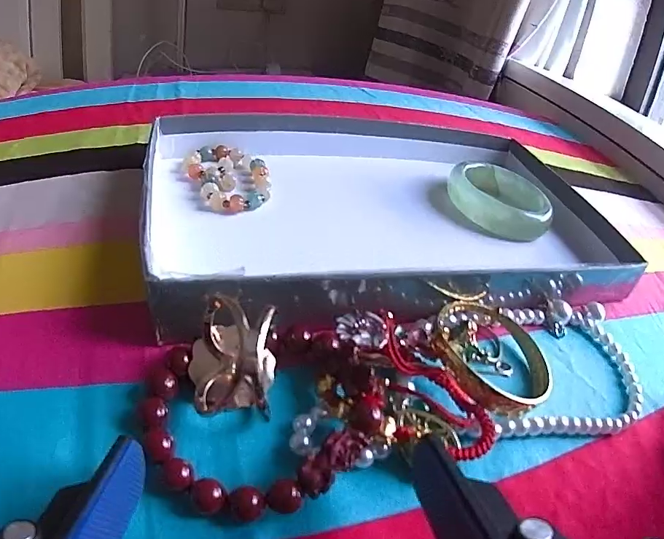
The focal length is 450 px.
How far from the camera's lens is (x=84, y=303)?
17.1 centimetres

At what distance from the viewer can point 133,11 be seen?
86.5 cm

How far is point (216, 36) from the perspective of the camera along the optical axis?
3.230ft

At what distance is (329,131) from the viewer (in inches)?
12.09

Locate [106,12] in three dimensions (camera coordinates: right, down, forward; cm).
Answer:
(-48.9, -61.7, 82.0)

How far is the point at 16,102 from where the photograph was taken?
1.203 ft

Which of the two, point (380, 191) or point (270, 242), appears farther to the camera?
point (380, 191)

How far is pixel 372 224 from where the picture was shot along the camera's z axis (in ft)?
0.824

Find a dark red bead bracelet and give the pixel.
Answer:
(208, 483)

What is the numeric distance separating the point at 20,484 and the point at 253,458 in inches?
3.09

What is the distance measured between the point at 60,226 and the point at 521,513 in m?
0.253

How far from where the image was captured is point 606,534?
12.7 cm

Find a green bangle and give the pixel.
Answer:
[500, 202]

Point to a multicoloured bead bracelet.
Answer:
(228, 177)

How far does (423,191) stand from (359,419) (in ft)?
0.652

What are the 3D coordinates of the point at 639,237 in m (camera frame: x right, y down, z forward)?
(0.295, -0.041, 0.356)

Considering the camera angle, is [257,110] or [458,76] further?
[458,76]

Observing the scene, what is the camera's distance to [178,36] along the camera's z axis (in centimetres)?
92.5

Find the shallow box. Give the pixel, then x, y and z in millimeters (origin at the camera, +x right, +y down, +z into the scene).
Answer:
(354,286), at (8, 6, 168)

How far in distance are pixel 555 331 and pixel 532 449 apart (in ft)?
0.253

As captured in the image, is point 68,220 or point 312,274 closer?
point 312,274
